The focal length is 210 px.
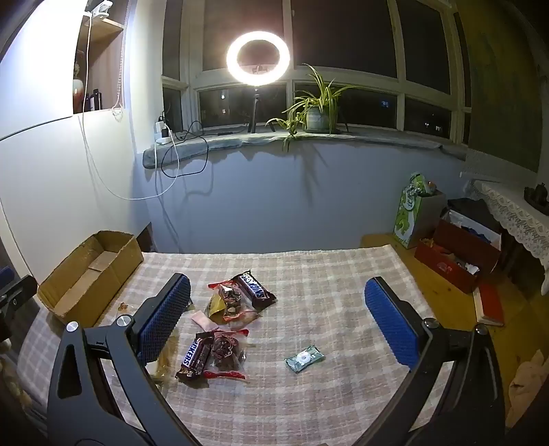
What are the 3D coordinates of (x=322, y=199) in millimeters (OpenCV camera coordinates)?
(186, -69, 826)

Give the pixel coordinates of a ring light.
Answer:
(258,58)

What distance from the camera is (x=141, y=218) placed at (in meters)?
0.787

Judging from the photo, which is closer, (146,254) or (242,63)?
(146,254)

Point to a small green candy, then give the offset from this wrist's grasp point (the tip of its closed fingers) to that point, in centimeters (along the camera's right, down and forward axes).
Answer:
(304, 359), offset (3.5, 14.5, 9.4)

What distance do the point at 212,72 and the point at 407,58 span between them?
1.540 m

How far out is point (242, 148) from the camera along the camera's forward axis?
2.411 ft

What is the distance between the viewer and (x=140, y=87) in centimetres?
65.2

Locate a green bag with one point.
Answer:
(412, 213)

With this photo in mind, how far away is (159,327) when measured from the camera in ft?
0.232

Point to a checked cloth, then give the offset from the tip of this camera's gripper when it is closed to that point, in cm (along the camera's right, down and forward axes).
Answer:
(309, 274), offset (6.0, 7.1, 24.5)

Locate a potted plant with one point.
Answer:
(317, 110)

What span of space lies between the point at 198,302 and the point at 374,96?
170.1 cm

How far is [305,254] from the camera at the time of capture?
1.414ft

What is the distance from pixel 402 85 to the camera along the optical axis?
121.2 centimetres

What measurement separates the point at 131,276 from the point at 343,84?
161.7 cm

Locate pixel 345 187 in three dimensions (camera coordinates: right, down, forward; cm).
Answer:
(27.7, -11.5, 80.5)

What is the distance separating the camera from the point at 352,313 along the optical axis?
0.287 metres

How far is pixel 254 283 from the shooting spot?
1.099 ft

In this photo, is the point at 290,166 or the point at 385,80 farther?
the point at 385,80

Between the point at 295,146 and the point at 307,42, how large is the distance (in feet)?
3.548

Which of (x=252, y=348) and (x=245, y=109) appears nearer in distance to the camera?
(x=252, y=348)
